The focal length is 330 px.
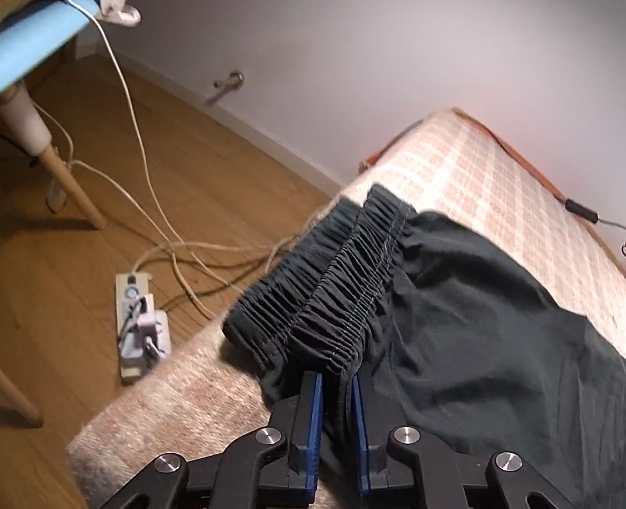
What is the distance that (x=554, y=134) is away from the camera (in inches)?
16.69

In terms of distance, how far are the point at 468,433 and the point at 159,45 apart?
105.4 cm

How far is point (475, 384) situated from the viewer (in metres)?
0.128

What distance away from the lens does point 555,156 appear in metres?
0.443

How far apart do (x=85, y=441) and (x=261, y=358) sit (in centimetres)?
8.3

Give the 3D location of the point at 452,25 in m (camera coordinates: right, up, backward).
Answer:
(0.222, 0.395, -0.419)

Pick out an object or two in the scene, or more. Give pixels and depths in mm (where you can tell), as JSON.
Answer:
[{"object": "power strip", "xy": [137, 317], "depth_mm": 351}, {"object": "floor", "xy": [49, 279]}]

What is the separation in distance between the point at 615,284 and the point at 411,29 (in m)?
0.533

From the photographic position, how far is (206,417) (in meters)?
0.106

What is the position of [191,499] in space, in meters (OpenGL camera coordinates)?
(-0.029, -0.054, -0.055)

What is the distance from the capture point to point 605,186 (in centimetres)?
40.3

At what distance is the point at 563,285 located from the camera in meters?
0.246

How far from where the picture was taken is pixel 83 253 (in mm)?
460

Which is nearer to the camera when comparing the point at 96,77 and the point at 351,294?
the point at 351,294

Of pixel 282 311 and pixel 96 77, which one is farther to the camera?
pixel 96 77

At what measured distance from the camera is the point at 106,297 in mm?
436

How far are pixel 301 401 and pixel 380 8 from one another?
0.625m

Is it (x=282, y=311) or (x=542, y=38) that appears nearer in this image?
(x=282, y=311)
